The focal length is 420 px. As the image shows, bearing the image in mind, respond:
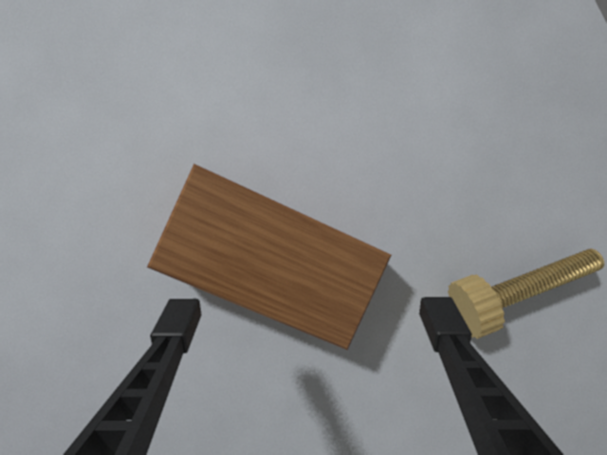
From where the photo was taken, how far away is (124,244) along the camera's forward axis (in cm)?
19.6

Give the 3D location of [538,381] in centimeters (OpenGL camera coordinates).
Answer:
(12.8, -8.4, -23.1)

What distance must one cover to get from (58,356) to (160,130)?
0.115 m

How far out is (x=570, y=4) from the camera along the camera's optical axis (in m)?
0.217

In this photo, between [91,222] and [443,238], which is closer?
[91,222]

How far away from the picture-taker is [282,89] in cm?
20.0

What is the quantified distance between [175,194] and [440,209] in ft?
0.429

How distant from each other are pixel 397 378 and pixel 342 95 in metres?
0.147

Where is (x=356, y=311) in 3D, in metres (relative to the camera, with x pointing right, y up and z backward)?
(0.022, -0.036, -0.180)

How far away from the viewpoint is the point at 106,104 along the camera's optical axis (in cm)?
19.0

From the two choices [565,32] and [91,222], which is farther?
[565,32]

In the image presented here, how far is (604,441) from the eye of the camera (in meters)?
0.240

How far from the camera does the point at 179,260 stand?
0.168 meters

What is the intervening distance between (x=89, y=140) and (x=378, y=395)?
0.187 m

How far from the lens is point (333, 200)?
8.19 inches

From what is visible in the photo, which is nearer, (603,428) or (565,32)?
(565,32)

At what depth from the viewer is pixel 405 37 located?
0.207 metres
